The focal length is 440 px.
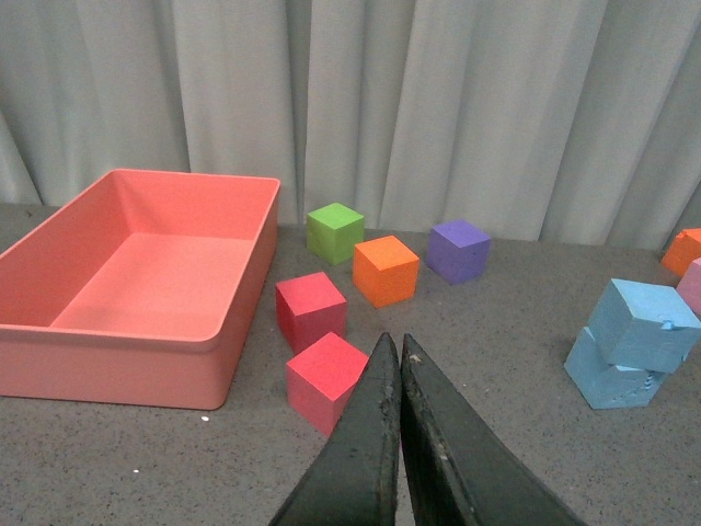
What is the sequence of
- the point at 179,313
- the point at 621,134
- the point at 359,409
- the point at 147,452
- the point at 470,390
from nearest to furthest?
the point at 359,409, the point at 147,452, the point at 470,390, the point at 179,313, the point at 621,134

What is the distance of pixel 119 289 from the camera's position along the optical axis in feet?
1.81

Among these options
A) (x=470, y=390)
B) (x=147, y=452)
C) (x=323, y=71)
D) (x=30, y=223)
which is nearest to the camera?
(x=147, y=452)

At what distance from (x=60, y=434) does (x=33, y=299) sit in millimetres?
163

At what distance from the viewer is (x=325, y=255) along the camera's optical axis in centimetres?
63.4

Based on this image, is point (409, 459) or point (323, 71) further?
point (323, 71)

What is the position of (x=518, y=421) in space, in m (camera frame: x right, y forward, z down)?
(0.163, 0.421, 0.147)

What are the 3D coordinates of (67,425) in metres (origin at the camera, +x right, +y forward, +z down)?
(-0.253, 0.387, 0.140)

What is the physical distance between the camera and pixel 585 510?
1.147 feet

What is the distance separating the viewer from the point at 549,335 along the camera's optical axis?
1.740 ft

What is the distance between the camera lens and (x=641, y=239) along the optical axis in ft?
2.39

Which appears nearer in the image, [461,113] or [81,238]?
[81,238]

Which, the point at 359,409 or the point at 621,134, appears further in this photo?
the point at 621,134

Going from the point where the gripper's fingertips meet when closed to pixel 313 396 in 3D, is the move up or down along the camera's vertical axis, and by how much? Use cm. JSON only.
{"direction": "down", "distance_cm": 9.0}

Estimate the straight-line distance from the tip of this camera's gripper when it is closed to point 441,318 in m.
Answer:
0.46

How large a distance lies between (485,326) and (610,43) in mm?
412

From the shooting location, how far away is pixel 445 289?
59.7 centimetres

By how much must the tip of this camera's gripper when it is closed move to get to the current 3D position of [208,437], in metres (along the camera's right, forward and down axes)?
(-0.136, 0.284, 0.131)

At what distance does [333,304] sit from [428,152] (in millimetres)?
306

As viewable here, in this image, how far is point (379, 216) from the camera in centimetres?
72.5

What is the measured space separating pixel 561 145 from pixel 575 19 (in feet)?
0.55

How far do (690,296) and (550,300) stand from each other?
0.19 metres

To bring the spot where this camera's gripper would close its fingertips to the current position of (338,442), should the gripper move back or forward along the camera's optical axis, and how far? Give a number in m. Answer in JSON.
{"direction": "back", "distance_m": 0.035}

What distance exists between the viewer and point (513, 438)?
40.4 centimetres

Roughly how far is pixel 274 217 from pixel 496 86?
35.4cm

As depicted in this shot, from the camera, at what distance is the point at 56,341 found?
34.9 cm

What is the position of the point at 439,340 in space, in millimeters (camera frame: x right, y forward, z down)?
(105, 513, 83)
